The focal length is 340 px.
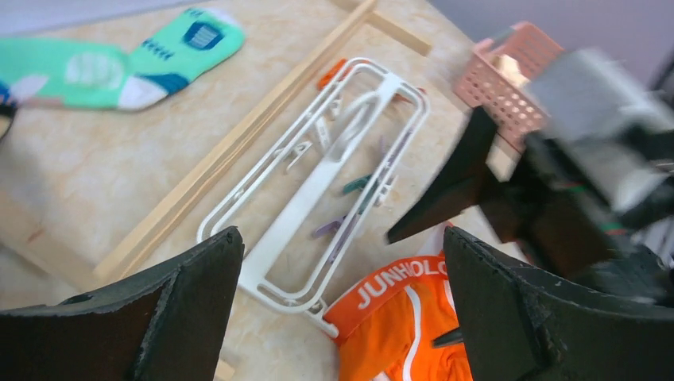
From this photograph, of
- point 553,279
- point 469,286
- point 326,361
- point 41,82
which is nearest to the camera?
point 553,279

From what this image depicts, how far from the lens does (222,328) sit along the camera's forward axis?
4.90 inches

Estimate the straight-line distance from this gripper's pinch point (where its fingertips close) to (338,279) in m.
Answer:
0.24

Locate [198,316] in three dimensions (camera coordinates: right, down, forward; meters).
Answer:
(-0.044, 0.038, 0.103)

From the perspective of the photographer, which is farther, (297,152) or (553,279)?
(297,152)

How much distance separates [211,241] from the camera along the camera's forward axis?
0.12 m

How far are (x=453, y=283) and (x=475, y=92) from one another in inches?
20.11

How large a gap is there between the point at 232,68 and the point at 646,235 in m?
0.71

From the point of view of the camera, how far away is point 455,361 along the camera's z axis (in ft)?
1.13

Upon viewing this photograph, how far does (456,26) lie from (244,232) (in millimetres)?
633

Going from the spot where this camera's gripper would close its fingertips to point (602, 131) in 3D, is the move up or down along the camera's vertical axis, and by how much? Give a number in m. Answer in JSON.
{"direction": "up", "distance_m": 0.042}

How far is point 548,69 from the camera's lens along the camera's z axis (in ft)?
0.48

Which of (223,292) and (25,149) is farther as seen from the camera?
(25,149)

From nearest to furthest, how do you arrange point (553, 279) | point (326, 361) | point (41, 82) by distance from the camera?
point (553, 279) < point (326, 361) < point (41, 82)

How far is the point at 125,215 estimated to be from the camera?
344 millimetres

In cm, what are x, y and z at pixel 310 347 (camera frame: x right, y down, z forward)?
(-3.1, 15.3, 33.3)

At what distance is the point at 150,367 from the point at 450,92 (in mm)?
611

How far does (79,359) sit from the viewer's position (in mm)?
58

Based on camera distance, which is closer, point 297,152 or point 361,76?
point 297,152

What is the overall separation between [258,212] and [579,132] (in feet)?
1.04

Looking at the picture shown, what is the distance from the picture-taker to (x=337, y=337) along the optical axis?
33.0 cm

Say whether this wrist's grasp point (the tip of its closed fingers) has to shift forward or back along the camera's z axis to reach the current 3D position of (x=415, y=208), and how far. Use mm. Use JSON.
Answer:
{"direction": "forward", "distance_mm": 105}

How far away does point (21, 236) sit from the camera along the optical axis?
0.974 feet

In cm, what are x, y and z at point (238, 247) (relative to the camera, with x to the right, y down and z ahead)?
(-4.3, 2.4, 14.3)

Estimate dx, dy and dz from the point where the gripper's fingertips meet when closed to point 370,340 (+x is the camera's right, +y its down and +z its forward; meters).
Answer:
(0.025, 0.115, 0.157)

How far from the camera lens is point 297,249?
0.38m
